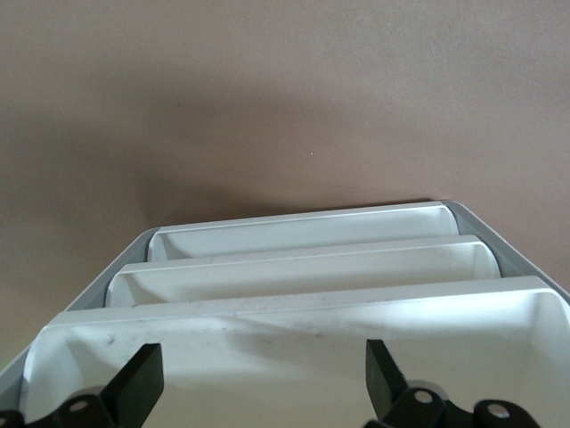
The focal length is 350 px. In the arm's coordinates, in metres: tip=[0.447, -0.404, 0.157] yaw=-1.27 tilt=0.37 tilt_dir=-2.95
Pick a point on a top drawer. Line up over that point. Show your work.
Top drawer: at (294, 312)
Going straight down, the gripper lands at: (267, 337)
Offset right in the image: about 0.014 m
Offset up in the image: about 0.015 m
Image right, in the arm's axes = (cos(yaw), sin(yaw)) = (cos(-1.27), sin(-1.27)) = (0.296, -0.955)
Image up, in the arm's axes = (-sin(yaw), cos(yaw)) = (0.955, 0.296)
Move = offset right * image right + offset up * image up = 0.014 * (0.296, -0.955) + 0.015 * (0.955, 0.296) = (0.018, -0.009) m
Target = tip + move = (0.447, -0.404) + (0.018, -0.009) = (0.465, -0.413) m
Distance to move = sqrt(0.018^2 + (-0.009)^2) = 0.02012 m
Lined up before moving (within 0.02 m)? 0.02012 >= 0.02, so no
